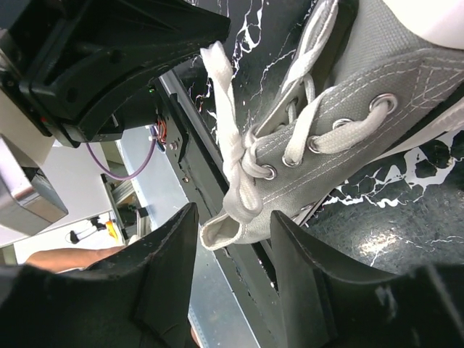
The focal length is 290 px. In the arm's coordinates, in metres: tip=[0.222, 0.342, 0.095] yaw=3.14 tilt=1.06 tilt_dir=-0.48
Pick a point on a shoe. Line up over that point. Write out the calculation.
Shoe: pixel (366, 81)
Going straight down, the gripper lands at: (244, 209)
Gap right in the image ≈ 0.046 m
Gap up in the image ≈ 0.070 m
Image right, in the arm's axes = (cos(yaw), sin(yaw)) = (cos(3.14), sin(3.14)) = (-1.000, 0.002)
Image up, in the arm's axes = (-sin(yaw), cos(yaw)) = (-0.002, -1.000)
Move = gap right * image right + gap up * image up = 0.046 * (-1.000, 0.002) + 0.070 * (-0.002, -1.000) = (-0.046, -0.070) m
New position = tip + move = (0.222, 0.342) + (-0.046, -0.070) = (0.176, 0.272) m
Distance to move = sqrt((-0.046)^2 + (-0.070)^2) = 0.084 m
Lined up before moving (within 0.02 m)? 0.084 >= 0.02, so no
